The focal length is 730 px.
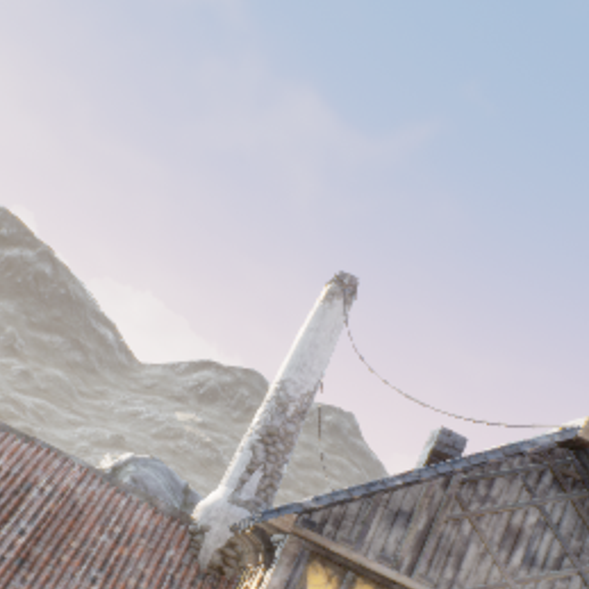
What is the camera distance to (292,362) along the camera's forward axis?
1593cm

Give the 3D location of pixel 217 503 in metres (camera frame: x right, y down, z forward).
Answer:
(-1.58, 4.36, 14.25)

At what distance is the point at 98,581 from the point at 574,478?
325 inches

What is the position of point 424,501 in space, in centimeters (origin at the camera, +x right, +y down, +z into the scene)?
(178, 297, 1006)

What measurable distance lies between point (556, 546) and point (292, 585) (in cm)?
372

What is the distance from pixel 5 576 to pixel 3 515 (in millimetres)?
1424

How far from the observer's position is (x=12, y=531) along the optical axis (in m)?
12.4

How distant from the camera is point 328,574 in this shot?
9.77 m

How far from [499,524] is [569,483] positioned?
1.21 metres

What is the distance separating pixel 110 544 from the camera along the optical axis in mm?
13283

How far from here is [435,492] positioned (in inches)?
401

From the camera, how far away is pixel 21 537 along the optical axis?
1239 cm

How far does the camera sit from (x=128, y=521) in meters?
13.9

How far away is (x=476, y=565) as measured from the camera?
9.90 meters

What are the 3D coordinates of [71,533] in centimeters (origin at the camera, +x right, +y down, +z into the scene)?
(-433, 470, 1316)

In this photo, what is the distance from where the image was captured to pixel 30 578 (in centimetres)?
1188
